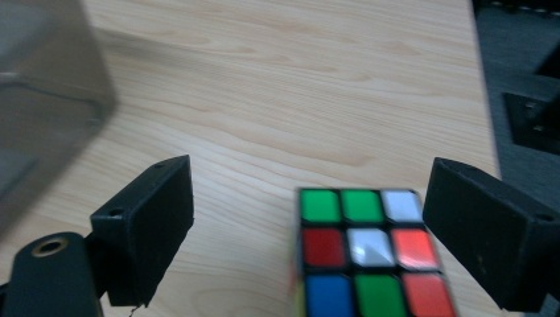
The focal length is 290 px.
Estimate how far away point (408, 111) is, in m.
0.245
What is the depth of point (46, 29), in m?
0.298
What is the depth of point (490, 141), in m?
0.228
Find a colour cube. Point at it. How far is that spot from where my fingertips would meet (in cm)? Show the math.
Where the fingertips would meet: at (302, 180), depth ~ 11.2 cm
Colour cube: at (367, 274), depth ~ 10.7 cm
Forward = object depth - fingertip depth = 10.7 - 11.2 = -0.5 cm
Right of the fingertips ~ 2.4 cm
Down from the fingertips ~ 3.5 cm
Distance = sqrt(forward**2 + right**2 + down**2) = sqrt((-0.5)**2 + 2.4**2 + 3.5**2) = 4.3 cm
